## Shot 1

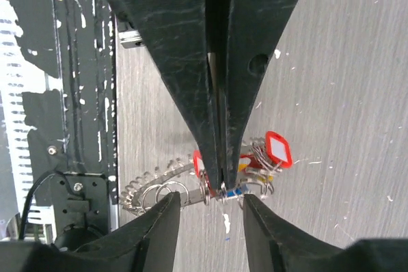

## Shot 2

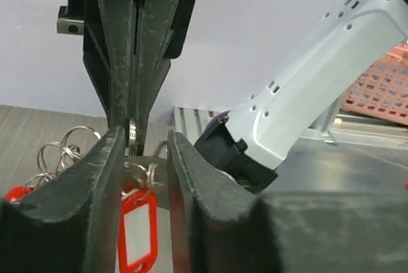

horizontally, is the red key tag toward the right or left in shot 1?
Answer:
Right
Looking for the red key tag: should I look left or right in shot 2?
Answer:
Left
